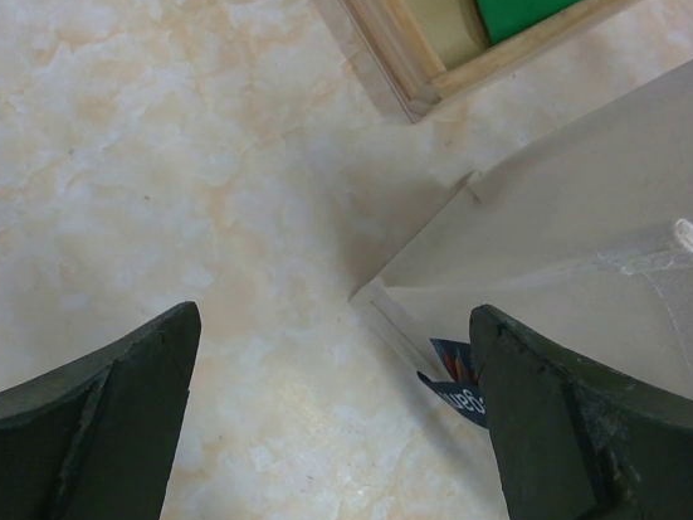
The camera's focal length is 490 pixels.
Operator: How far is pixel (x=169, y=98) from me, looking through this camera? No need to be exact.
Robot: ~346 millimetres.
Operator: How far is pixel (x=550, y=442) from me, looking through this camera? No need to be exact.
Robot: ~95 millimetres.
Operator: How far is pixel (x=611, y=401) from me, looking through this camera? No need to be exact.
Robot: ~79 millimetres.
